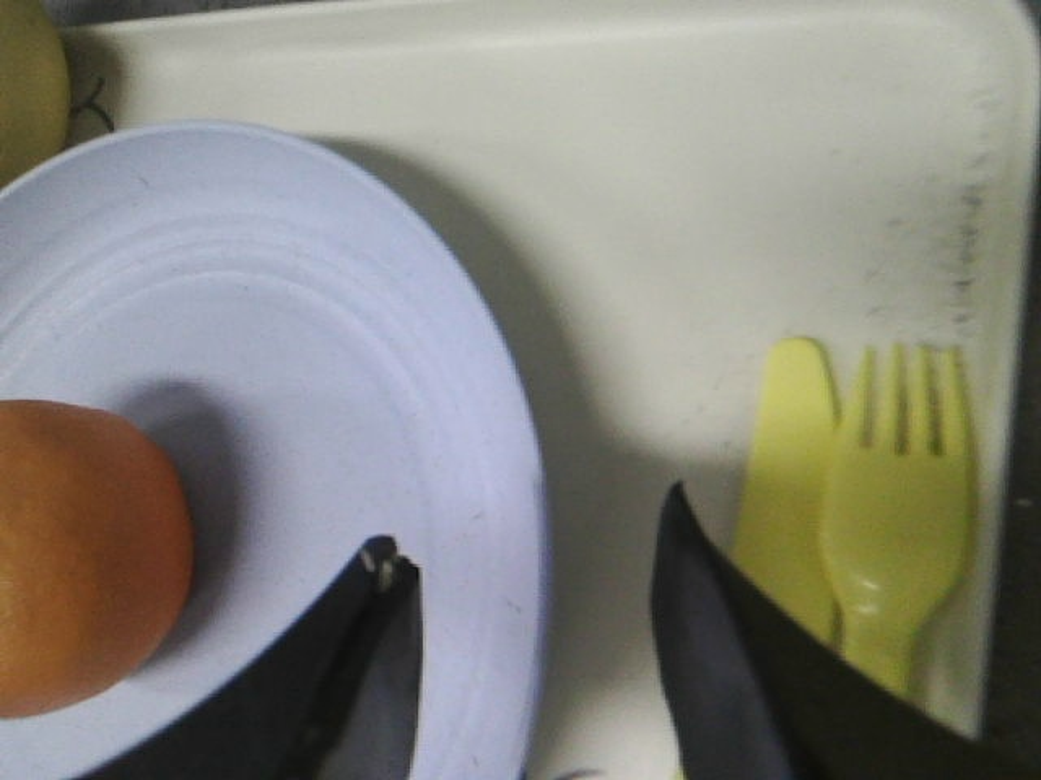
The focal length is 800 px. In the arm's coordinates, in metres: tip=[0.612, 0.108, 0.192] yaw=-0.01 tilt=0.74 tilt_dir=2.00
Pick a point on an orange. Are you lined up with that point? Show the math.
Orange: pixel (95, 527)
Spot straight below the gripper: (634, 596)
Offset right in the picture: about -0.106 m
Offset up in the picture: about 0.017 m
Picture right, in the arm's axes = (cos(yaw), sin(yaw)) = (cos(-0.01), sin(-0.01)) = (1.000, -0.010)
Picture up, in the arm's axes = (-sin(yaw), cos(yaw)) = (0.010, 1.000)
Move = offset right * picture right + offset up * picture up = -0.106 * (1.000, -0.010) + 0.017 * (0.010, 1.000) = (-0.106, 0.018) m
Target = tip + move = (0.612, 0.108) + (-0.106, 0.018) = (0.506, 0.126) m
Distance to move = sqrt((-0.106)^2 + 0.018^2) = 0.108 m
Lined up (within 0.02 m)? 0.108 >= 0.02, so no
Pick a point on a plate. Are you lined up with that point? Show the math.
Plate: pixel (215, 283)
Spot straight below the gripper: (634, 596)
Offset right in the picture: about -0.111 m
Offset up in the picture: about 0.086 m
Picture right, in the arm's axes = (cos(yaw), sin(yaw)) = (cos(-0.01), sin(-0.01)) = (1.000, -0.010)
Picture up, in the arm's axes = (-sin(yaw), cos(yaw)) = (0.010, 1.000)
Move = offset right * picture right + offset up * picture up = -0.111 * (1.000, -0.010) + 0.086 * (0.010, 1.000) = (-0.110, 0.087) m
Target = tip + move = (0.612, 0.108) + (-0.110, 0.087) = (0.502, 0.195) m
Distance to move = sqrt((-0.110)^2 + 0.087^2) = 0.140 m
Lined up (within 0.02 m)? 0.140 >= 0.02, so no
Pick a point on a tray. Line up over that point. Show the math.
Tray: pixel (670, 186)
Spot straight below the gripper: (634, 596)
Offset right in the picture: about 0.016 m
Offset up in the picture: about 0.089 m
Picture right, in the arm's axes = (cos(yaw), sin(yaw)) = (cos(-0.01), sin(-0.01)) = (1.000, -0.010)
Picture up, in the arm's axes = (-sin(yaw), cos(yaw)) = (0.010, 1.000)
Move = offset right * picture right + offset up * picture up = 0.016 * (1.000, -0.010) + 0.089 * (0.010, 1.000) = (0.017, 0.089) m
Target = tip + move = (0.612, 0.108) + (0.017, 0.089) = (0.629, 0.197) m
Distance to move = sqrt(0.017^2 + 0.089^2) = 0.091 m
Lined up to begin with (within 0.02 m)? 0.091 >= 0.02, so no
